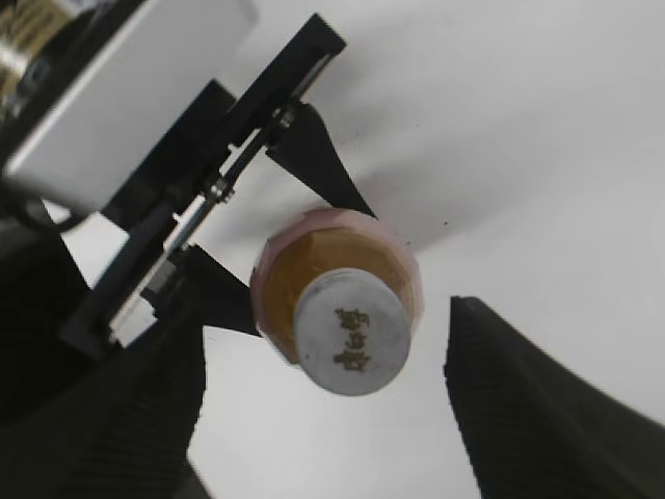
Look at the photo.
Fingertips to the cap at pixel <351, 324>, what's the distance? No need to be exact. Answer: 1 centimetre.
